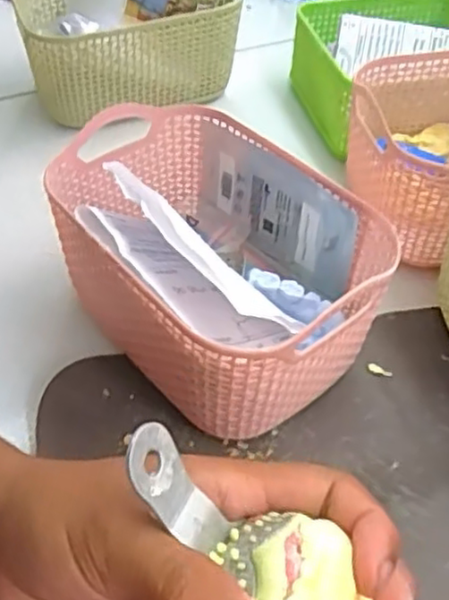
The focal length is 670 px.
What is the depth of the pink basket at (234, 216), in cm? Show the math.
Edge pixels: (88, 120), (344, 376)
Real size ≈ 18.7 cm
Apparent size = √((344 - 88)² + (376 - 120)²) = 362 px
Depth = focal length × real size / apparent size = 670 × 18.7 / 362 = 34.6 cm
